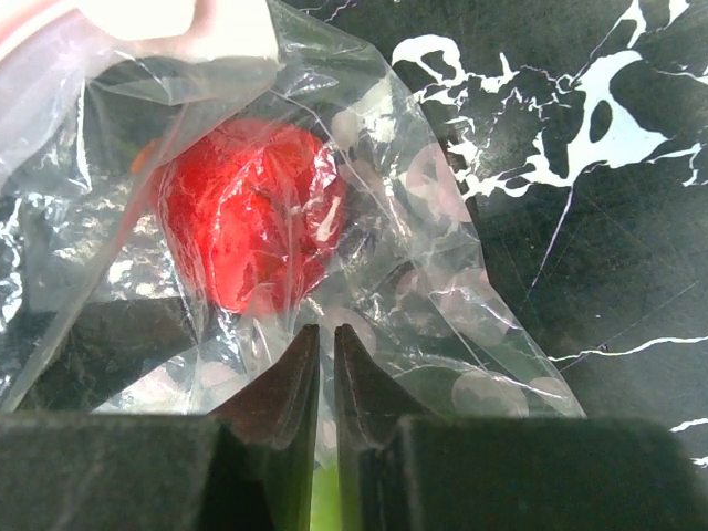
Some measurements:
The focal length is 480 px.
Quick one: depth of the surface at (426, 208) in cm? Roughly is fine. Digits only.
15
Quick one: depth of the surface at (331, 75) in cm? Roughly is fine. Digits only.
14
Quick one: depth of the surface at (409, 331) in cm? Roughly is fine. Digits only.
16
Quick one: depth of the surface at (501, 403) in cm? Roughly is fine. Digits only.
16
